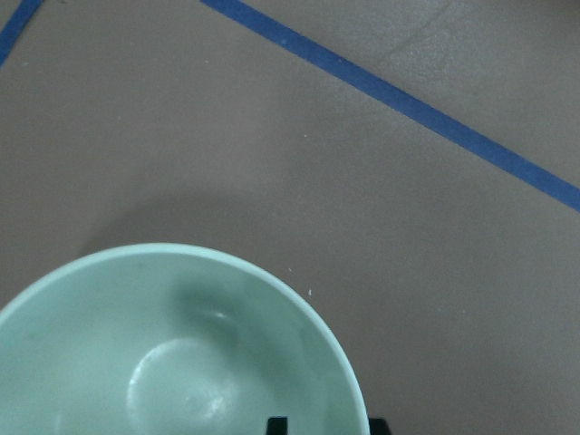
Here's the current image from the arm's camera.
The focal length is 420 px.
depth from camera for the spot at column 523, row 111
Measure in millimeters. Estimated at 203 mm.
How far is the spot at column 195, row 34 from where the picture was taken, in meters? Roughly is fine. About 0.20 m from the camera.
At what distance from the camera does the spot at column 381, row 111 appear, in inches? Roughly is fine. It's roughly 8 in from the lens.
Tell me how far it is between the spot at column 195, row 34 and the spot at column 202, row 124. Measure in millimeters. 44 mm
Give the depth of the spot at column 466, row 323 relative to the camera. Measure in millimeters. The spot at column 466, row 323 sits about 194 mm away.
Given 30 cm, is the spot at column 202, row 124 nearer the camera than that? Yep.
